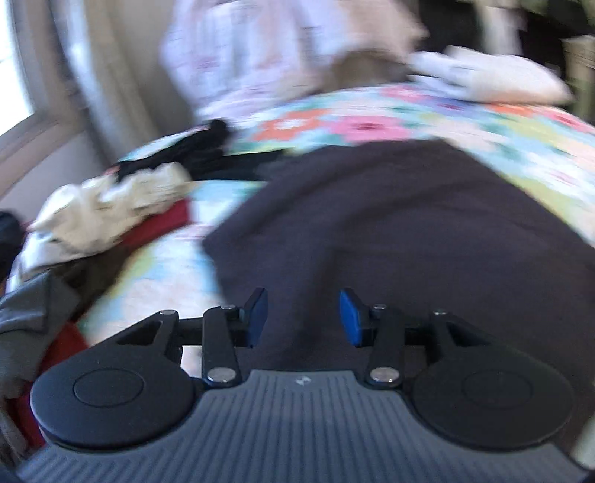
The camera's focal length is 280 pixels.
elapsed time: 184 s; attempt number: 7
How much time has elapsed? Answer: The elapsed time is 184 s.
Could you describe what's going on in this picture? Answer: A black gripper with two blue-tipped fingers is held in front of a bed with a colourful flowery cover. A large dark piece of fabric is spread out on the bed, with heaps of clothes and other cloth around it. Part of a bright window shows on the left.
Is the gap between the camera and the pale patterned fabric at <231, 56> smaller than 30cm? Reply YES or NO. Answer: NO.
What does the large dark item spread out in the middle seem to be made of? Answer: It seems to be made of soft fabric.
